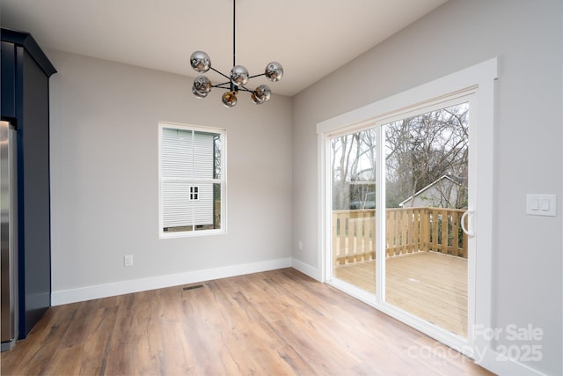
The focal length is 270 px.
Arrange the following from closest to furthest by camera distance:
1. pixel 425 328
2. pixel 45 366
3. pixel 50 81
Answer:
pixel 45 366 < pixel 425 328 < pixel 50 81

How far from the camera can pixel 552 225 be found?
62.9 inches

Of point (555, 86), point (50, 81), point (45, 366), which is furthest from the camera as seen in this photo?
point (50, 81)

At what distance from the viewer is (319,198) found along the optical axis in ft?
12.1

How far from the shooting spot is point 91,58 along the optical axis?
10.0 feet

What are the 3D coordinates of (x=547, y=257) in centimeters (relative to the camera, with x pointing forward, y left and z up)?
(162, -159, -41)

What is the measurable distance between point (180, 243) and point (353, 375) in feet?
8.37

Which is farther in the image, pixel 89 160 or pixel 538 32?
pixel 89 160

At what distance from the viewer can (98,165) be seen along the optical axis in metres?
3.09

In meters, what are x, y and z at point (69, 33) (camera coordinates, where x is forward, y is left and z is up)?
(2.58, 2.02, 1.47)

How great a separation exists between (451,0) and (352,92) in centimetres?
119

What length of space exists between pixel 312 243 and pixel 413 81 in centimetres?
238

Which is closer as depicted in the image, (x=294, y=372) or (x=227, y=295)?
(x=294, y=372)

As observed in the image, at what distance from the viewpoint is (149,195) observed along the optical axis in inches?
132

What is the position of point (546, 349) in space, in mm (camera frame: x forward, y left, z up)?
(1621, -1584, -961)

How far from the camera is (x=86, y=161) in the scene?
3037mm

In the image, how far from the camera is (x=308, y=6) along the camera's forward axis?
7.34ft

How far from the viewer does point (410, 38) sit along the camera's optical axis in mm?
2439

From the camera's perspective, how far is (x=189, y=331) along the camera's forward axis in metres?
2.39

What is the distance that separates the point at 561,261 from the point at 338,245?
2210mm

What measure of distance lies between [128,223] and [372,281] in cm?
291

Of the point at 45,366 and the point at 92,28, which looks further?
the point at 92,28

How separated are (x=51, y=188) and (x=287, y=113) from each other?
3137 millimetres
